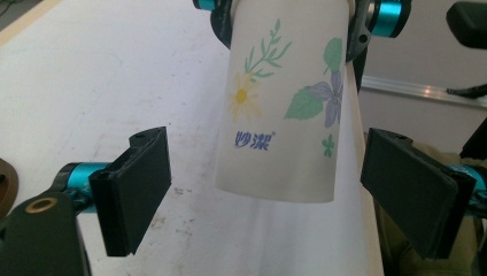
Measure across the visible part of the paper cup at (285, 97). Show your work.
Physical span: about 4.3 cm
Opposite edges: (227, 92), (340, 102)
Apparent span = sqrt((340 - 227)^2 + (102 - 92)^2) = 113 px
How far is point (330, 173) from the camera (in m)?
0.090
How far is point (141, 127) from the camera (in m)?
0.276
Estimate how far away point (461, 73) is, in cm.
118.8
